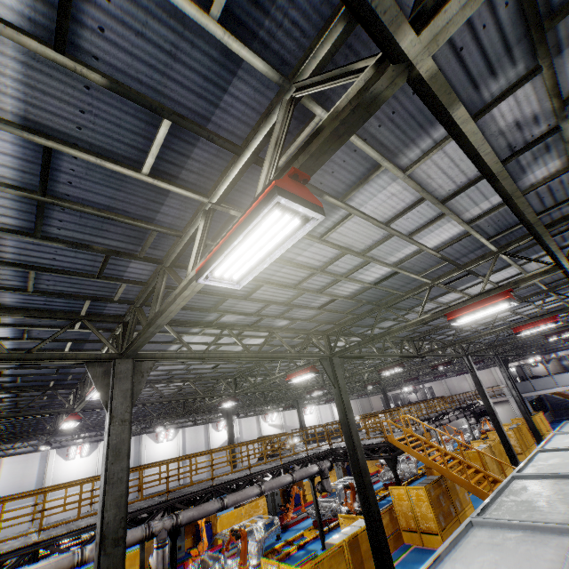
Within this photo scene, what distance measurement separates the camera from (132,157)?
3.48 m

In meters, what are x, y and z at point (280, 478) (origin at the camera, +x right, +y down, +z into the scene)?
(-0.20, 9.76, 14.29)

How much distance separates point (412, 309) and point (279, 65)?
35.4 ft

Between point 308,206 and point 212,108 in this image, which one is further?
point 212,108

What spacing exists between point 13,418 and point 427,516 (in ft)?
57.9

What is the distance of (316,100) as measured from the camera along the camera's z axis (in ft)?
10.7

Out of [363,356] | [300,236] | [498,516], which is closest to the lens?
[300,236]

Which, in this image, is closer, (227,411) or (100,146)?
(100,146)

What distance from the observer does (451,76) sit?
332 centimetres

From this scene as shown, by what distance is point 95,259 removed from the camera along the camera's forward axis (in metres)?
5.06

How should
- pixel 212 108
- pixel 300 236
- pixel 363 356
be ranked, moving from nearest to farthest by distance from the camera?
1. pixel 300 236
2. pixel 212 108
3. pixel 363 356

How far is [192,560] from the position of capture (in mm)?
14992

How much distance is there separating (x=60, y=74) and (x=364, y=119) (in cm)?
279

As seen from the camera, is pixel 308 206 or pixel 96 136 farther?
pixel 96 136

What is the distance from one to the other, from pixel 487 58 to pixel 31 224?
6236 mm

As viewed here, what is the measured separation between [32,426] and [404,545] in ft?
78.4

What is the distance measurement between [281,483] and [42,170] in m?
15.8

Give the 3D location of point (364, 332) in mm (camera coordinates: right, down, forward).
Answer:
(3739, 2277, 13367)

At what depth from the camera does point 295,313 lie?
9.47 metres

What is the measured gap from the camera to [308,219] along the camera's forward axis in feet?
9.35

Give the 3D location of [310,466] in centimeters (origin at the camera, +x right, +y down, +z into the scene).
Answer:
(146, 1010, 1580)

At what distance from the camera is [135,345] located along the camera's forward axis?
5949mm

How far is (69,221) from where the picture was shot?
4.19m
